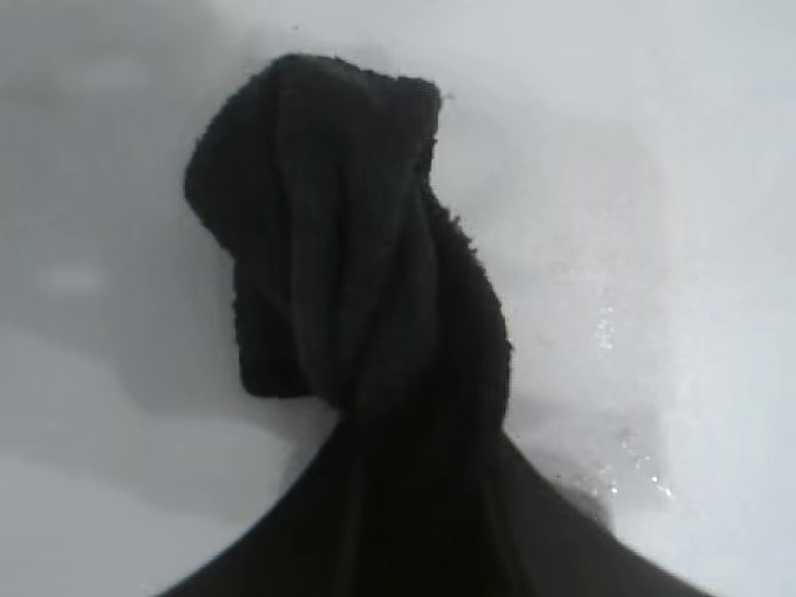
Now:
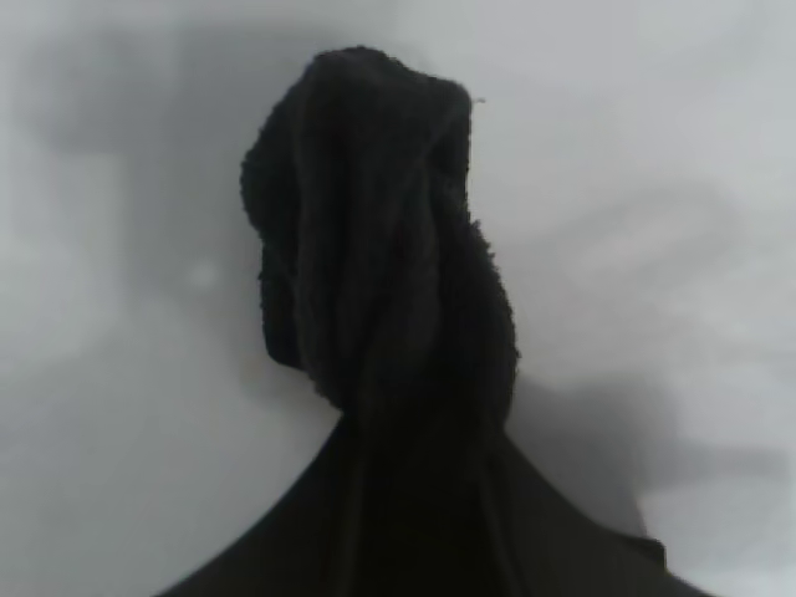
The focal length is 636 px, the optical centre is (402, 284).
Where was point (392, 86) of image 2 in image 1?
moved
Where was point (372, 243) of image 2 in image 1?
moved
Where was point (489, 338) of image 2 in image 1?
moved
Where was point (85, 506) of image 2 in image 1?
out of view
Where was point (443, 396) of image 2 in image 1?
moved
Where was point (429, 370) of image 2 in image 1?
moved
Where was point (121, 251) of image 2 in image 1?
out of view
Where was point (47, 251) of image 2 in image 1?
out of view
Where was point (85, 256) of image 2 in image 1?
out of view
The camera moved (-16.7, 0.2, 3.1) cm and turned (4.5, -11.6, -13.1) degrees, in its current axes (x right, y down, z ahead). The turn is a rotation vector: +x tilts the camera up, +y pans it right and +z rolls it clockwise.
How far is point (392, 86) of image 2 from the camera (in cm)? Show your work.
In image 1: it moved, so can't triangulate
Depth by eye ≈ 10.8 cm
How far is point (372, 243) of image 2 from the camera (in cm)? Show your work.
In image 1: it moved, so can't triangulate
Depth by eye ≈ 10.4 cm
